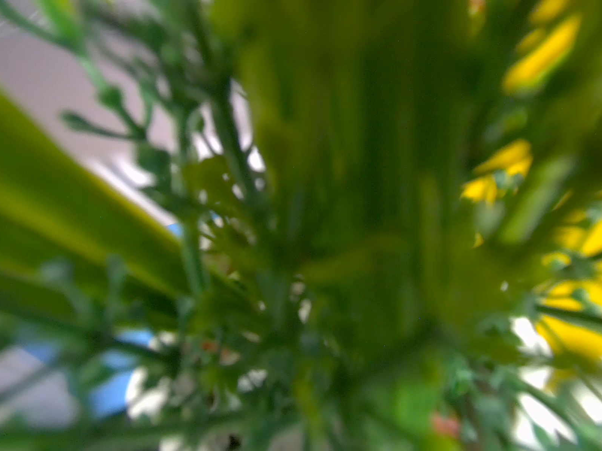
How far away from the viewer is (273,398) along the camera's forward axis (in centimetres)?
7.9

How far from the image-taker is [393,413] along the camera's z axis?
0.063m

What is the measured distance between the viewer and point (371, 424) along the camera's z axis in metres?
0.071

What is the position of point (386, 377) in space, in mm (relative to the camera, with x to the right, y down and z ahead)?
(24, 39, 68)

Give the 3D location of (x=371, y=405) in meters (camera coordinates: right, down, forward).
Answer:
(0.020, 0.047, 0.070)

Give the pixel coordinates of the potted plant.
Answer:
[308,196]

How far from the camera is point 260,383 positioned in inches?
3.16

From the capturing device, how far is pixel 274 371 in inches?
3.01

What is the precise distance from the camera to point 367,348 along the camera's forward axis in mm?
71

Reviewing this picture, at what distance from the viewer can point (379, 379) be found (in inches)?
2.71

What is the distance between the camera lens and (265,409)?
2.83 inches
